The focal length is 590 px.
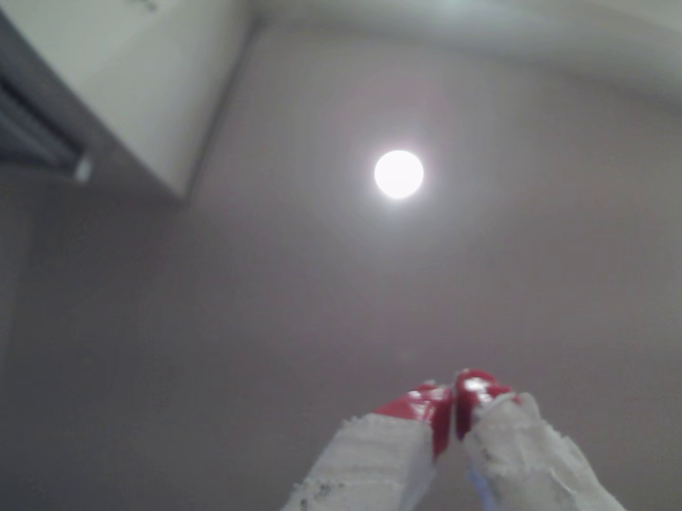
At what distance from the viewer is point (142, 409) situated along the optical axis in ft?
1.741

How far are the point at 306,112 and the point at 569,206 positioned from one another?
277 millimetres

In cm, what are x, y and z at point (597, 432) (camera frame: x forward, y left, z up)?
(48.2, -23.6, -16.7)

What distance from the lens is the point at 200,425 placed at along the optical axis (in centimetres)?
52.1

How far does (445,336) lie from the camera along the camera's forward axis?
0.517 m

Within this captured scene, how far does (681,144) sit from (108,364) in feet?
2.145

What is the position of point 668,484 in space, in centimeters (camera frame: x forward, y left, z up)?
(45.9, -31.7, -23.0)

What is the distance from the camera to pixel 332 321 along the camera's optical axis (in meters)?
0.530

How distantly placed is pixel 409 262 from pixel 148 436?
31.1 cm

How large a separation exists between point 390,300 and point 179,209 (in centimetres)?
23.0

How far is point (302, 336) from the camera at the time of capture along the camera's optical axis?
529mm

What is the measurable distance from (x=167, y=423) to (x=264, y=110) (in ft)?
1.083

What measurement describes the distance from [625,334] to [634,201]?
137 millimetres

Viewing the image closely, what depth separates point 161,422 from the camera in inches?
20.69

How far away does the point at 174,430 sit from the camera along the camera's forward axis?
0.522 meters

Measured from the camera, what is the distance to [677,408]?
47.8cm

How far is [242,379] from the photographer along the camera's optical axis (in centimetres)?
52.6

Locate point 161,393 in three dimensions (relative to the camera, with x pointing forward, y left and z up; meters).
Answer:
(0.532, 0.179, -0.133)
